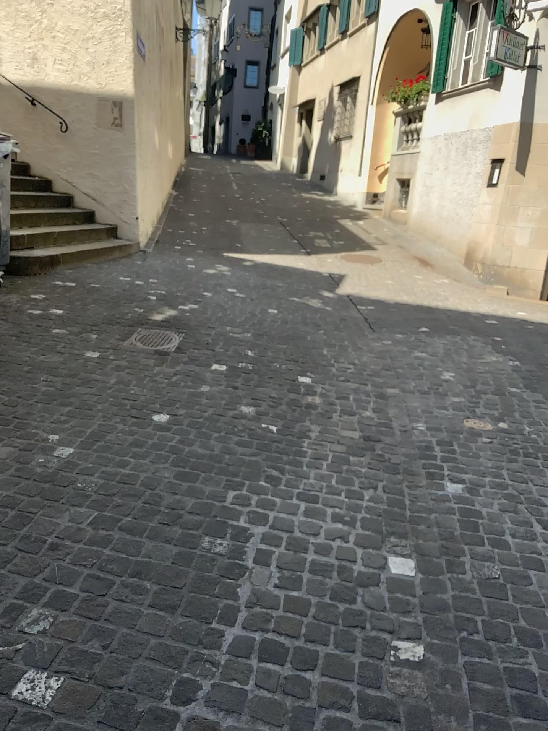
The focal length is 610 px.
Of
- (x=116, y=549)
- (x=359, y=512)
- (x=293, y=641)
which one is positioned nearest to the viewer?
(x=293, y=641)

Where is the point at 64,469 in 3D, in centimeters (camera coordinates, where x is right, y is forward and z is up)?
(-90, 263, -45)

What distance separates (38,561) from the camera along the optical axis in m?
2.06

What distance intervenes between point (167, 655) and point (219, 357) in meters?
2.74

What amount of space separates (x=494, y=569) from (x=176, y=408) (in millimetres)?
1824

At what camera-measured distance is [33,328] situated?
4.50 m

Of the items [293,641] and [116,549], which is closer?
[293,641]

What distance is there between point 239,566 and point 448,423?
1.92 meters

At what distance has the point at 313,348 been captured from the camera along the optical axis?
485 centimetres

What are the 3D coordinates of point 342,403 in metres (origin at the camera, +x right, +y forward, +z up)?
(0.43, 3.80, -0.24)

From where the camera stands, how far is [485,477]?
299cm

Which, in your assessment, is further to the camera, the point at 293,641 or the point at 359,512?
the point at 359,512

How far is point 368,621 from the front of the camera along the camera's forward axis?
196 cm

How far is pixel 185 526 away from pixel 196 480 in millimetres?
354

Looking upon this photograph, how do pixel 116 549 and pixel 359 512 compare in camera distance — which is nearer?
pixel 116 549

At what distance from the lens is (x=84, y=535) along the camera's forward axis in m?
2.22

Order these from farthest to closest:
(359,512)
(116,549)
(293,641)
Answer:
1. (359,512)
2. (116,549)
3. (293,641)

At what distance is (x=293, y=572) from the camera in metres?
2.16

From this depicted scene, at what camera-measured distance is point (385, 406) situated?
3833mm

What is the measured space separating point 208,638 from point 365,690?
1.56 ft

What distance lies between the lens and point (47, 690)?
1592mm

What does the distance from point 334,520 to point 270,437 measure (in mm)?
782

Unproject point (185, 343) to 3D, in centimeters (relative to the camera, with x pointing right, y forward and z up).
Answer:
(-66, 456, 17)
